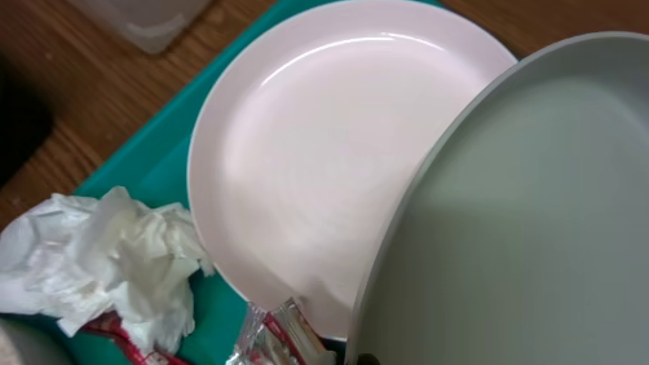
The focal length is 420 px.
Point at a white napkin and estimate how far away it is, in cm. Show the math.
Location: (93, 256)
Endpoints: (66, 333), (112, 189)
Span in pixels = √((112 - 66)² + (333 - 189)²) = 151 px
Real span ≈ 6.7 cm
Distance = focal length · real span / span in pixels = 420 · 6.7 / 151 = 18.6 cm
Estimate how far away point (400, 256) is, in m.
0.109
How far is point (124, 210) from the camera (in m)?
0.196
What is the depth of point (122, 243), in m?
0.180
